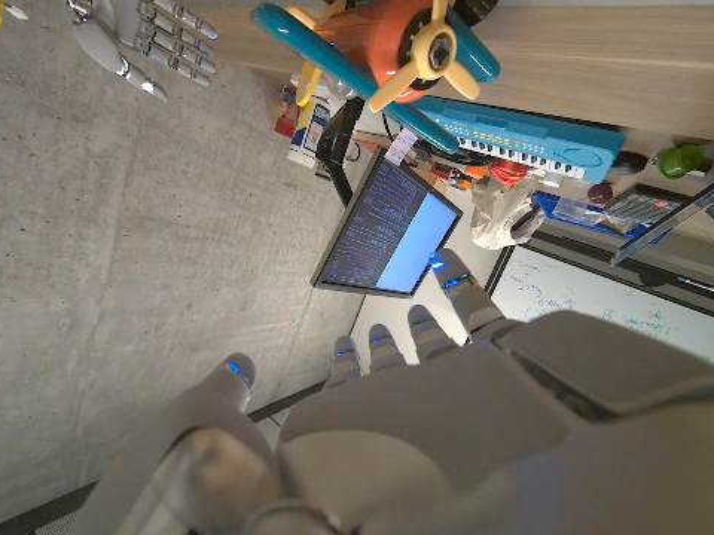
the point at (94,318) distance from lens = 98.2 centimeters
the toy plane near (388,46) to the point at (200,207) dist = 108.4 centimeters
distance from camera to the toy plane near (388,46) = 28.3 centimeters
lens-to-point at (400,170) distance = 90.6 centimeters
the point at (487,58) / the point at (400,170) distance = 55.0 centimeters
